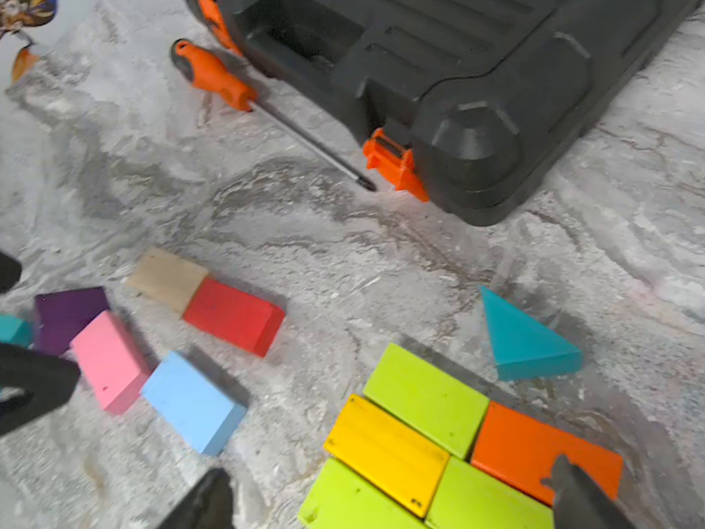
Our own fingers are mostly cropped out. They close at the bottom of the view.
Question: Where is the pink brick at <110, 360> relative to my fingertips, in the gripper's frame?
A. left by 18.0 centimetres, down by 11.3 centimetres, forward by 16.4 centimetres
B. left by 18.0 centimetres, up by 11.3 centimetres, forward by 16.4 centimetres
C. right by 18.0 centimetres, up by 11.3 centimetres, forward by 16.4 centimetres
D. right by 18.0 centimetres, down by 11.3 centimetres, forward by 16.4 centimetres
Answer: A

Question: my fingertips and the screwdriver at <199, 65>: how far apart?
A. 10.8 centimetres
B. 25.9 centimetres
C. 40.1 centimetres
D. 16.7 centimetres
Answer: C

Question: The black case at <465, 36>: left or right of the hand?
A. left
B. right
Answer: B

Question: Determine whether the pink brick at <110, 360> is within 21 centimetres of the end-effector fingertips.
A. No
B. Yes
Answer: A

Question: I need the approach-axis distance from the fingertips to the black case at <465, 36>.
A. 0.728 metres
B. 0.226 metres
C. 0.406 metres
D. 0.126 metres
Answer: B

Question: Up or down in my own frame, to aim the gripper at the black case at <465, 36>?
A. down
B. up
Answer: B

